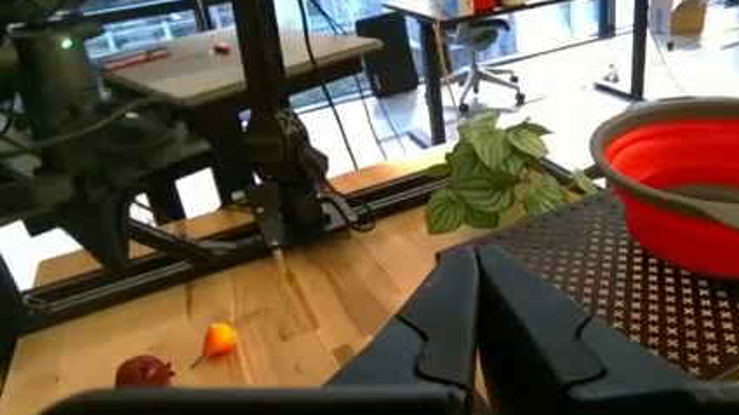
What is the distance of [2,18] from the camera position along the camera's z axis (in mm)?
424

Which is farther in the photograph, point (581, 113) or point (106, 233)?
point (581, 113)

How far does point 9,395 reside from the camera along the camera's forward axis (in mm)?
627

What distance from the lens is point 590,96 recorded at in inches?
142.48

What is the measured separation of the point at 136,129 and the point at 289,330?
0.923 feet

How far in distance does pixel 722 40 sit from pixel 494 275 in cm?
499.2

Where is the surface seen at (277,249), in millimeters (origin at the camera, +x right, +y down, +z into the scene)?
(-121, 55, 778)

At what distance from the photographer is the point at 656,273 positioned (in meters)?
0.41

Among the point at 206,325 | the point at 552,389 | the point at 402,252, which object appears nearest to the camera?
the point at 552,389

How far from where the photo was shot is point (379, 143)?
126.75 inches

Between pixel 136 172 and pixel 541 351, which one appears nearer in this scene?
pixel 541 351

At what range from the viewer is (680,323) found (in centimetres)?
35.8

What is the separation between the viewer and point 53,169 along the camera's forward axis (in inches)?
18.30

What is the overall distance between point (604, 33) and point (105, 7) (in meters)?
3.54

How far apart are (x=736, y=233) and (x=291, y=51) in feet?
3.44

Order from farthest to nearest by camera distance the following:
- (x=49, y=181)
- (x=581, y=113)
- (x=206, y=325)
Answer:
(x=581, y=113)
(x=206, y=325)
(x=49, y=181)

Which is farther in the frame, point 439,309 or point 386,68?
point 386,68

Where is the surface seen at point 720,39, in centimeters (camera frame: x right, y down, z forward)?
(278.4, -133.2, 410.2)

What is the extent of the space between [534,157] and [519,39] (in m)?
3.73

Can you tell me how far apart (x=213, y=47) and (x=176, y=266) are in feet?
2.50

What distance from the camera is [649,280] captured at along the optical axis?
15.76 inches

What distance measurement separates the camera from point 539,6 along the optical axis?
8.638 feet

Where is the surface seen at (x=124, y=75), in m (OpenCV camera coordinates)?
(-0.520, -0.285, 1.242)
